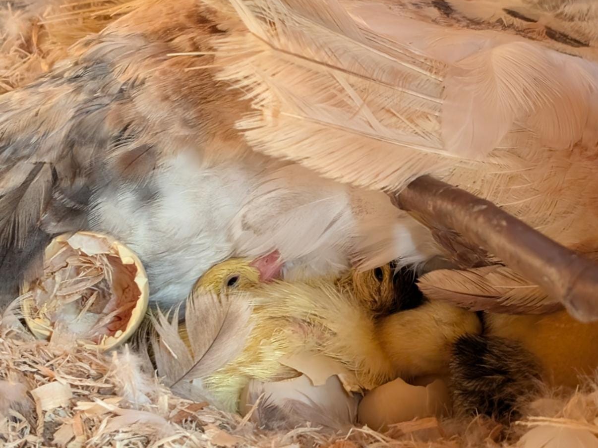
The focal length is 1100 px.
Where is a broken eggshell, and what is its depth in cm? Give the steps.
Location: (86, 291)
Edges: (22, 305), (146, 279)
Apparent size = sqrt((146 - 22)**2 + (305 - 279)**2) = 127 px
True size ~ 4.8 cm
Depth = focal length * true size / apparent size = 1100 * 4.8 / 127 = 41.6 cm
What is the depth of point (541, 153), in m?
0.385
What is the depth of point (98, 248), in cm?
41.4
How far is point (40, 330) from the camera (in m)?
0.416
